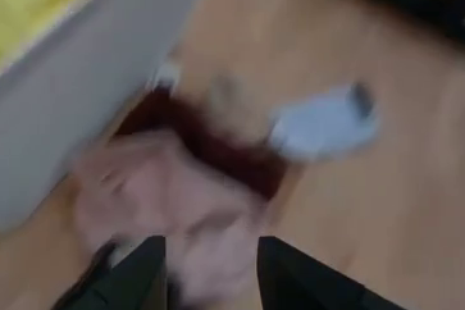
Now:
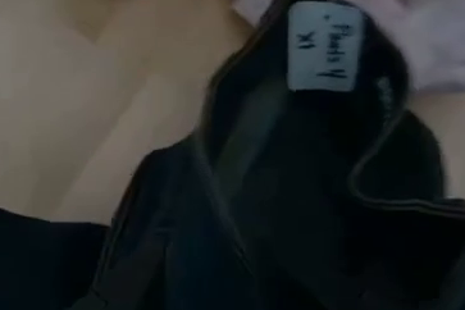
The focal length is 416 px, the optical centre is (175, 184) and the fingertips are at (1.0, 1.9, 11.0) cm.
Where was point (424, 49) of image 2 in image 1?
[202, 270]
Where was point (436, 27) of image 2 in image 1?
[208, 257]
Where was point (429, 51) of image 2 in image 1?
[205, 272]
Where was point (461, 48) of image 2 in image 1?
[229, 267]
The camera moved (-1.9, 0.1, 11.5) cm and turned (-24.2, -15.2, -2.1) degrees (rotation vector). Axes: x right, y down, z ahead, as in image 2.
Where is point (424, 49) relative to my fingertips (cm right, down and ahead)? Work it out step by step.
In image 1: (202, 270)
Lens distortion: small
Without the rotation = (202, 270) rotated by (24.2, 15.2, 2.1) degrees = (319, 94)
Parallax in x = 319 - 424 = -105 px
Pixels from centre = 319 - 175 = 144 px
Depth = (focal length × move right - pixels from centre × move ahead) / parallax = (416 × (-1.9) - 144 × 11.5) / (-105) = (-790.4 - 1656) / (-105) = -2446.4 / (-105) = 23.3 cm
Right of the camera ≈ 14.1 cm
Down from the camera ≈ -7.7 cm
From the fingertips = (right, down, depth) - fingertips = (14.1, -7.7, 23.3) - (1.0, 1.9, 11.0) = (13.1, -9.6, 12.3) cm
Between the fingers? no
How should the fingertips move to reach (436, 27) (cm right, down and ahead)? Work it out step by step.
In image 1: (208, 257)
Lens distortion: small
Without the rotation = (208, 257) rotated by (24.2, 15.2, 2.1) degrees = (328, 80)
Parallax in x = 328 - 436 = -108 px
Pixels from centre = 328 - 175 = 153 px
Depth = (focal length × move right - pixels from centre × move ahead) / parallax = (416 × (-1.9) - 153 × 11.5) / (-108) = (-790.4 - 1759.5) / (-108) = -2549.9 / (-108) = 23.6 cm
Right of the camera ≈ 15.0 cm
Down from the camera ≈ -9.0 cm
From the fingertips = (right, down, depth) - fingertips = (15.0, -9.0, 23.6) - (1.0, 1.9, 11.0) = (14.0, -10.9, 12.6) cm
Between the fingers? no
